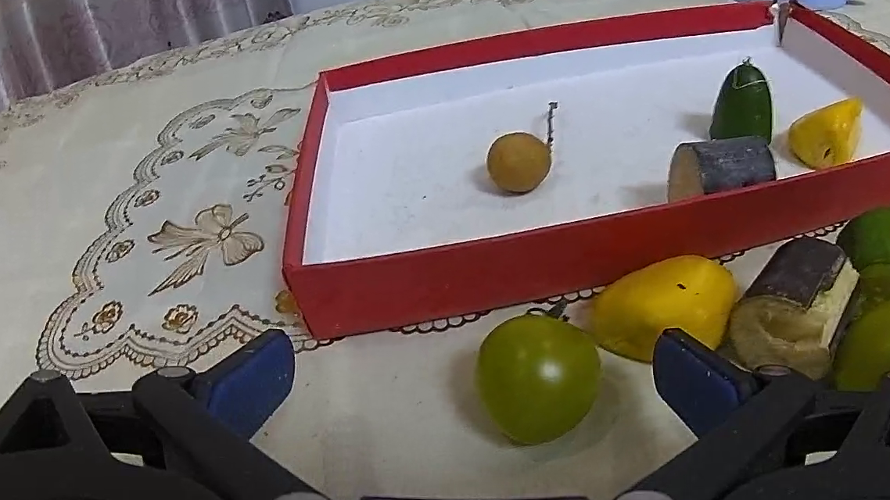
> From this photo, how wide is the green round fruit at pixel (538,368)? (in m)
0.034 metres
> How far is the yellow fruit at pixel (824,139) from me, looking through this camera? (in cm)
23.6 centimetres
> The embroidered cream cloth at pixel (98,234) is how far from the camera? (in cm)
28.3 centimetres
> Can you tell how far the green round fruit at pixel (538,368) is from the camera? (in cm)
14.7 centimetres
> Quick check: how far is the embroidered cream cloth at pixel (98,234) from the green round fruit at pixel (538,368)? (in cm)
26.8 centimetres
